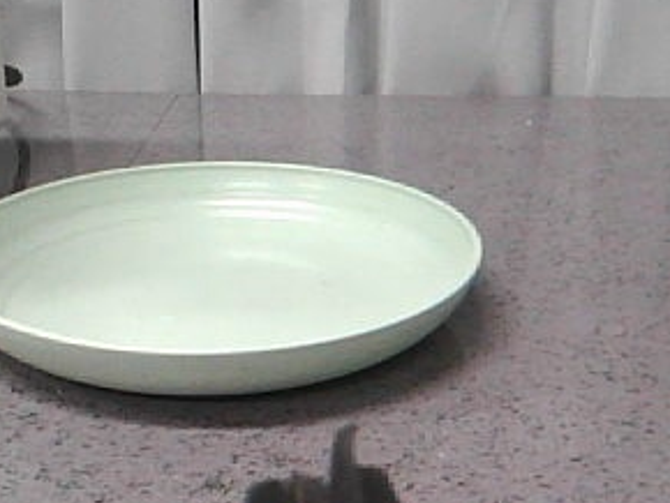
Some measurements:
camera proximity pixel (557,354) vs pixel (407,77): Pixel (557,354)
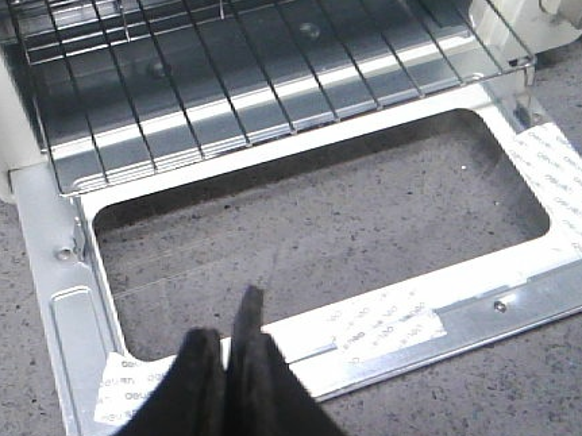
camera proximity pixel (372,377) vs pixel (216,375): Pixel (216,375)
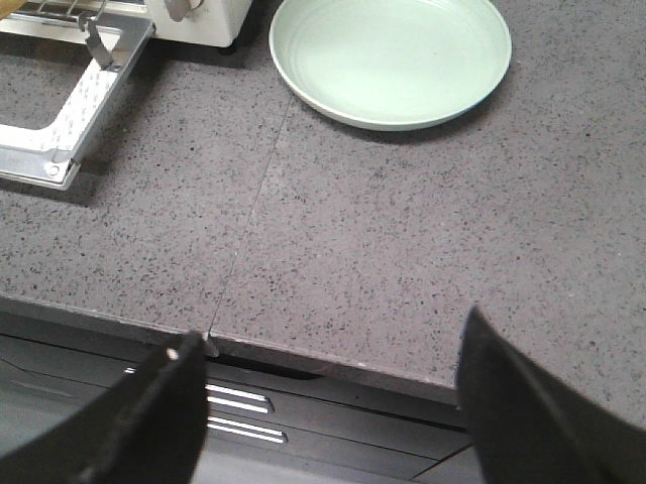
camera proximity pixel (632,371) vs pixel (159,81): Pixel (632,371)
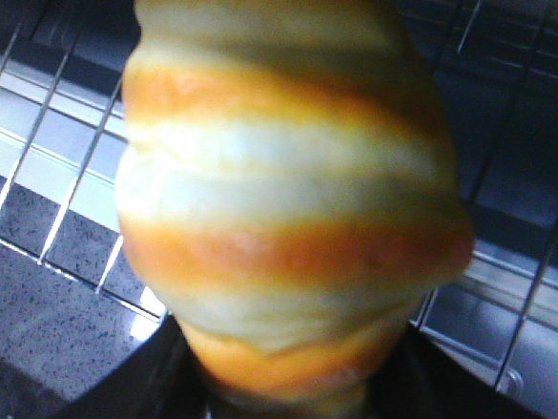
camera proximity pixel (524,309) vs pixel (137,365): Pixel (137,365)
